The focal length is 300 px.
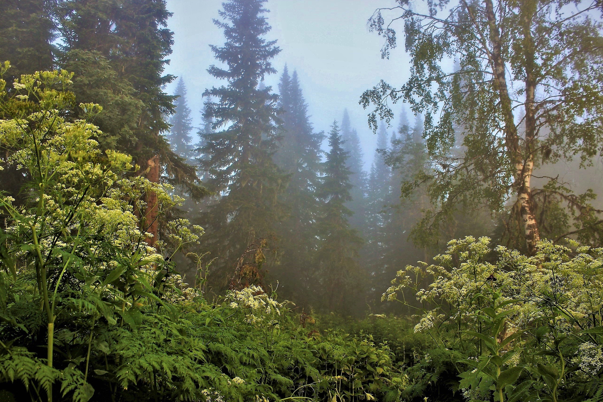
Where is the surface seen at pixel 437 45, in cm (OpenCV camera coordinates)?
(429, -492, 942)

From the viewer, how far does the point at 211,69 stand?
20.9 metres

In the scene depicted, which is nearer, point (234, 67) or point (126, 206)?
point (126, 206)

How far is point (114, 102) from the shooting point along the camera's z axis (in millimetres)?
8882

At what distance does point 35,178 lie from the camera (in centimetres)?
187

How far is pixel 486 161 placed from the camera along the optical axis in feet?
32.1

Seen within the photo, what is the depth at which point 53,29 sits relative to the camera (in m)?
10.3

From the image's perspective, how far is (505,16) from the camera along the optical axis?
334 inches

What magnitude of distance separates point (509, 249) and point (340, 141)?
2199 centimetres

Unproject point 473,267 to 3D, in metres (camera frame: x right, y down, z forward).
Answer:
(1.94, 0.75, 3.37)

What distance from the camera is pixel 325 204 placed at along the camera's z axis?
23570 mm

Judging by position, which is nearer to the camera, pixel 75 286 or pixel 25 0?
pixel 75 286

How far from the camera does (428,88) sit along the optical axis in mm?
9683

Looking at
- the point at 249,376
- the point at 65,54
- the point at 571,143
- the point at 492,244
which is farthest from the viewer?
the point at 492,244

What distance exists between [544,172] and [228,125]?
40373mm

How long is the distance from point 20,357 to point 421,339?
5.84 m

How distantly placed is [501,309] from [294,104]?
32818mm

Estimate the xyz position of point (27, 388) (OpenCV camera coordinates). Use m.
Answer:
(-1.04, 0.71, 1.12)

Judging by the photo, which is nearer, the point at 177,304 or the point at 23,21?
the point at 177,304

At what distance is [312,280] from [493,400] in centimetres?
2099

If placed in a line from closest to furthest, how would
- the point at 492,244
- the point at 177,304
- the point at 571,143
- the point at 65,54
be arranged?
the point at 177,304 < the point at 571,143 < the point at 65,54 < the point at 492,244

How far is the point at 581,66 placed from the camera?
7876 mm

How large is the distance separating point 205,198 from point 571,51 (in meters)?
25.6
